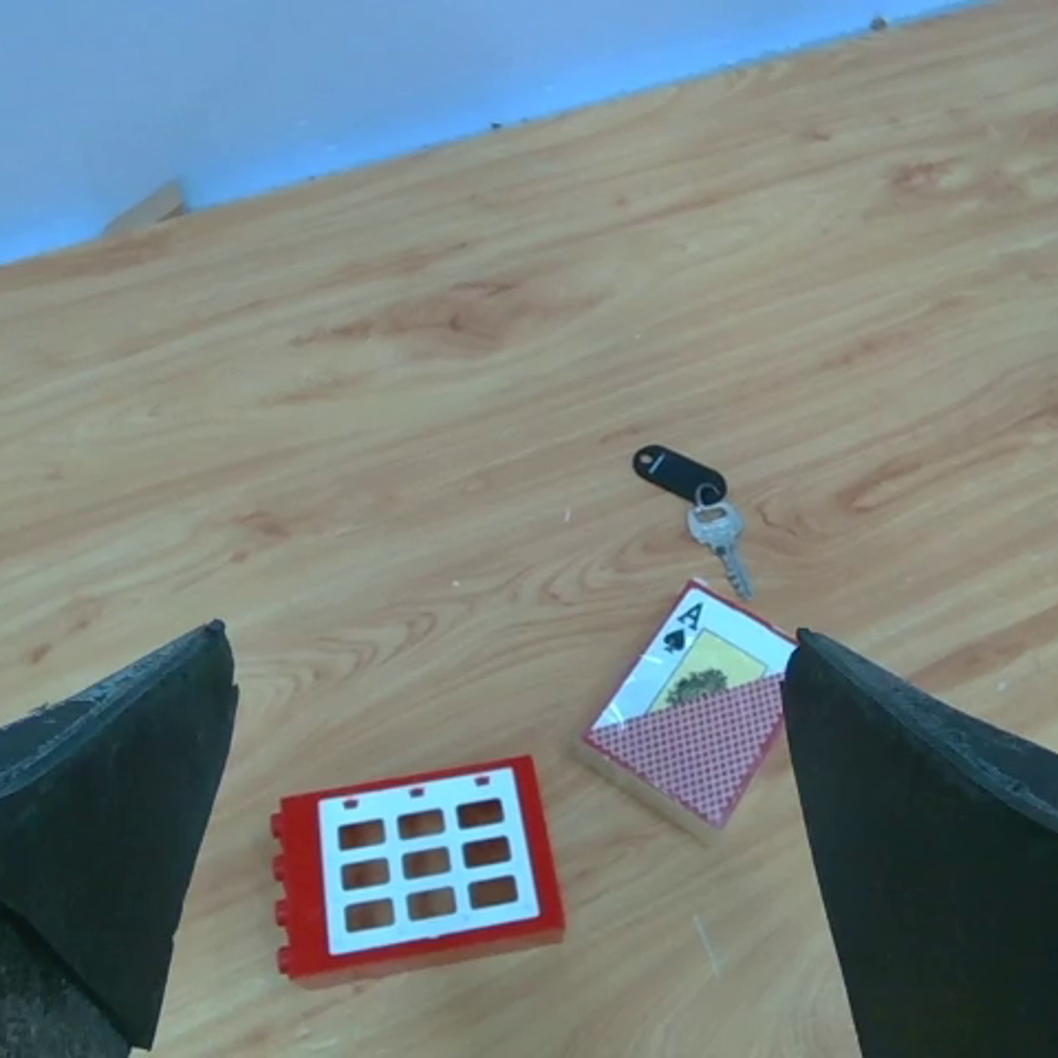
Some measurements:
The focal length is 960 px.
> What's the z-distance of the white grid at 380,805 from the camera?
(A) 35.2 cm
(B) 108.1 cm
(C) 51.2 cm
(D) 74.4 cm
(A)
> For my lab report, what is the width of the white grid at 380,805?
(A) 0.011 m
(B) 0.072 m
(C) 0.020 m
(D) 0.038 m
(B)
